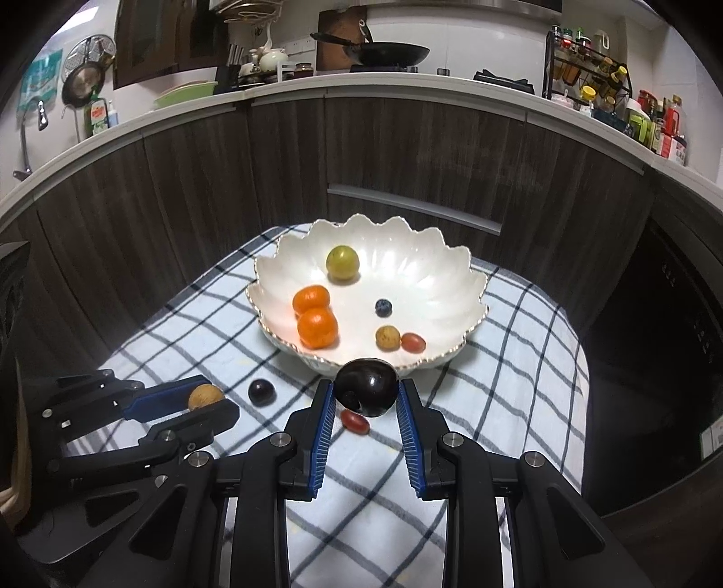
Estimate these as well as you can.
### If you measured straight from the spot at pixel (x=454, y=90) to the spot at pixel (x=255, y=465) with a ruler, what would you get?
Best guess: 76.5 cm.

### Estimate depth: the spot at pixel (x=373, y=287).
That's 39.0 cm.

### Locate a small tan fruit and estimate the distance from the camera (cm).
(x=387, y=338), 29.7 cm

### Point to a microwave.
This photo doesn't show any microwave.

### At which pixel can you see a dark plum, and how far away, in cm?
(x=368, y=387), 10.8 cm

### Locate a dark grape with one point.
(x=261, y=391)

